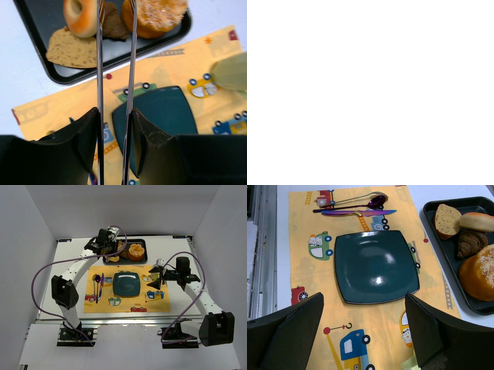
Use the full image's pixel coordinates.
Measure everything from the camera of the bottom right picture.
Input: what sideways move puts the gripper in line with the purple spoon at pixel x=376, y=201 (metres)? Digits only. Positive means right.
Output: 0.022
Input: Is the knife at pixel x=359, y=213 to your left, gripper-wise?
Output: Yes
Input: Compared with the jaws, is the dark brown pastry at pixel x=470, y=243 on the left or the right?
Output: right
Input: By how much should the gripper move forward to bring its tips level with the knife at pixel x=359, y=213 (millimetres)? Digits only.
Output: 339
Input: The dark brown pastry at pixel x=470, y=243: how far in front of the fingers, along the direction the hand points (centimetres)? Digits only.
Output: 23.3
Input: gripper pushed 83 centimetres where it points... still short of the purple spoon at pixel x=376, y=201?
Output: No
